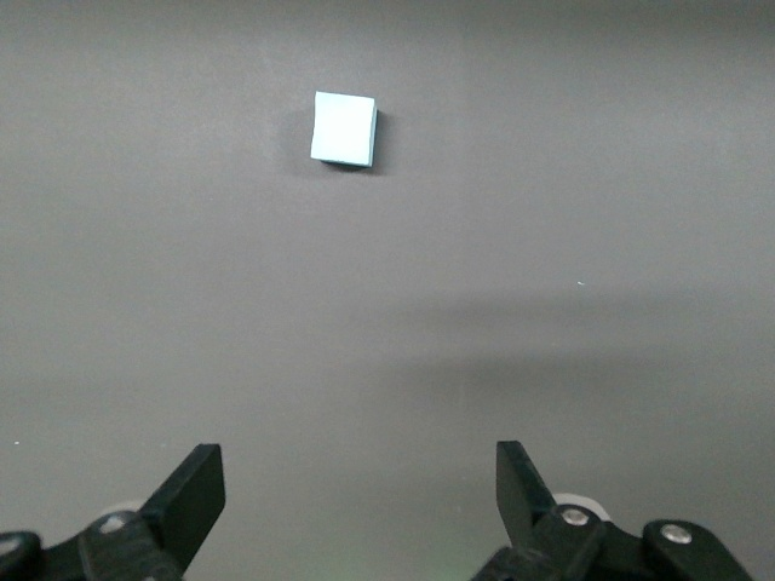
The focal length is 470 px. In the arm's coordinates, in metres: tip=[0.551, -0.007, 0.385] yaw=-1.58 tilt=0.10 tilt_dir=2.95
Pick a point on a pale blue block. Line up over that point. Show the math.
Pale blue block: pixel (345, 118)
Going straight down, the gripper lands at: (388, 287)
Offset right in the picture ~ -0.037 m
Offset up in the picture ~ 0.178 m
Picture right, in the arm's axes = (cos(yaw), sin(yaw)) = (cos(-1.58), sin(-1.58)) = (-0.009, -1.000)
Picture up, in the arm's axes = (-sin(yaw), cos(yaw)) = (1.000, -0.009)
Move = offset right * picture right + offset up * picture up = -0.037 * (-0.009, -1.000) + 0.178 * (1.000, -0.009) = (0.178, 0.035) m
New position = tip + move = (0.551, -0.007) + (0.178, 0.035) = (0.729, 0.028) m
Distance to move = sqrt(0.178**2 + 0.035**2) = 0.181 m
Lined up to begin with (within 0.02 m)? 0.181 >= 0.02, so no
